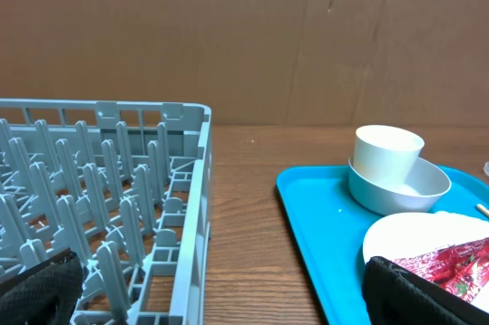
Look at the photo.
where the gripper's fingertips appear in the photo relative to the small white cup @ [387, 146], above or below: below
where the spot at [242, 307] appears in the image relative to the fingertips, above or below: below
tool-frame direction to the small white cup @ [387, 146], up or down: down
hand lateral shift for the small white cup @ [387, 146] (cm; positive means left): -20.6
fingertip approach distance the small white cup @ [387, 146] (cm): 26.9
